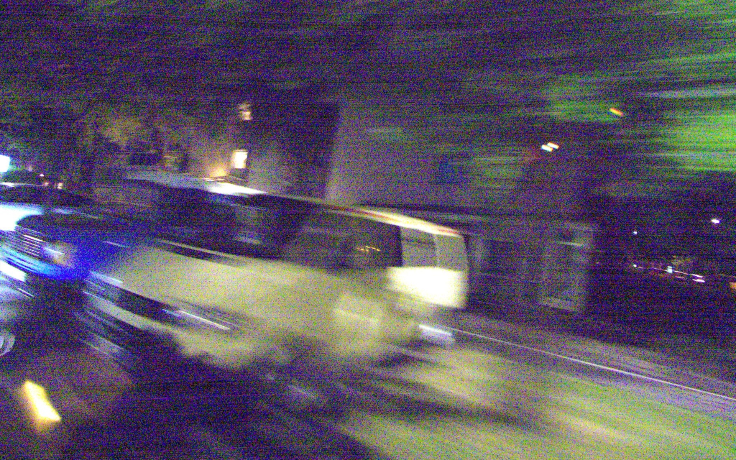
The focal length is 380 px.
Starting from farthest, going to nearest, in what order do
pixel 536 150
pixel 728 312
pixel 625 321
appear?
pixel 728 312 → pixel 625 321 → pixel 536 150

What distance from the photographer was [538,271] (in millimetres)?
3035

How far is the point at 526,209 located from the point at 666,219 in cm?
841

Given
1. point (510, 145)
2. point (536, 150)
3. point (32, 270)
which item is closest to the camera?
point (536, 150)

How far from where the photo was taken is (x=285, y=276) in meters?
2.83

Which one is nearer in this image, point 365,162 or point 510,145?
point 510,145

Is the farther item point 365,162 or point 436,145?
point 365,162

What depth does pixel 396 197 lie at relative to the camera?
1609cm

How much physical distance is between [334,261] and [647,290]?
22978mm

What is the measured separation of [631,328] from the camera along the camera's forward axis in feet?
40.3

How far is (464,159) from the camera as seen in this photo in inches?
197

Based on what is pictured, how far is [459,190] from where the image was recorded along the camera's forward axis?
48.2 ft

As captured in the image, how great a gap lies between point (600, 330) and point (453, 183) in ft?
23.5

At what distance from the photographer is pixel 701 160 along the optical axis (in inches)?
109

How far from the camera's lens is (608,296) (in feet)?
61.0

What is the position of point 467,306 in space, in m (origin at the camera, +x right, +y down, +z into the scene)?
(3.17, 2.06, 12.28)

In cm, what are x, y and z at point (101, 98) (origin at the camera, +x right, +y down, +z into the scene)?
(-673, -343, 950)

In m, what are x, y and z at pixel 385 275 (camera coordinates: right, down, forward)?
(0.17, 0.38, 4.17)

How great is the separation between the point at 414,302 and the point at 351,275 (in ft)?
5.20

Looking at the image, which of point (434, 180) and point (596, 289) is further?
point (596, 289)

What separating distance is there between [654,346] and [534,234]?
849 cm

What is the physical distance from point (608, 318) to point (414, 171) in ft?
30.3

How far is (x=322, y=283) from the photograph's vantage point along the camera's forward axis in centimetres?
319
